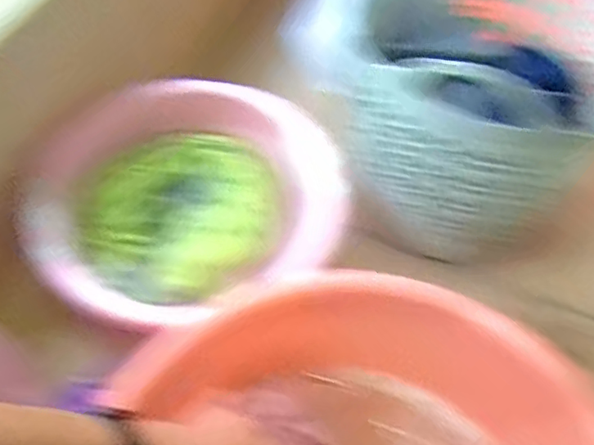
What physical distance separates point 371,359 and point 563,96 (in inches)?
17.59

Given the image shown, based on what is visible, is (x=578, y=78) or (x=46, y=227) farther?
(x=578, y=78)

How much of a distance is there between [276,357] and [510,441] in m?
0.241

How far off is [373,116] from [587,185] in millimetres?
345

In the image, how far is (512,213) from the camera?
2.255 feet

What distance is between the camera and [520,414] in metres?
0.571

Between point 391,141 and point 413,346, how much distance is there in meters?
0.225

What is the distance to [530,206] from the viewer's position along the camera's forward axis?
2.204ft

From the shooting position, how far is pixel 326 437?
61.6cm

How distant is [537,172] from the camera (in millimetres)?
611

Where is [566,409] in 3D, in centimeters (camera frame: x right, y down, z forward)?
(25.5, 17.7, 55.8)

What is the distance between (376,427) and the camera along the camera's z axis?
65.6 cm

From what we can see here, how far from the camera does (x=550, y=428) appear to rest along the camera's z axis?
562mm

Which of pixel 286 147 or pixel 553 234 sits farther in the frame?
pixel 286 147

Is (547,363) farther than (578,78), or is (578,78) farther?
(578,78)

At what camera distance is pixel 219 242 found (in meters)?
0.700

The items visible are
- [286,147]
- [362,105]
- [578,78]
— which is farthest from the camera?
[286,147]

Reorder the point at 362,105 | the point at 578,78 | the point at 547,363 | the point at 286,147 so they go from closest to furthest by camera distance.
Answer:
1. the point at 547,363
2. the point at 362,105
3. the point at 578,78
4. the point at 286,147

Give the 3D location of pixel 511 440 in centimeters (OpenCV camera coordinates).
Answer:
(20.8, 21.2, 57.3)

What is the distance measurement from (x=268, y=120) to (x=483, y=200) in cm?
38.2

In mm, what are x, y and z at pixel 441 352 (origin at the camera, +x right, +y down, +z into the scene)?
(143, 129, 584)

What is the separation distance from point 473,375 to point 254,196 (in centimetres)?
32.3

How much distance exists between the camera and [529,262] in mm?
804
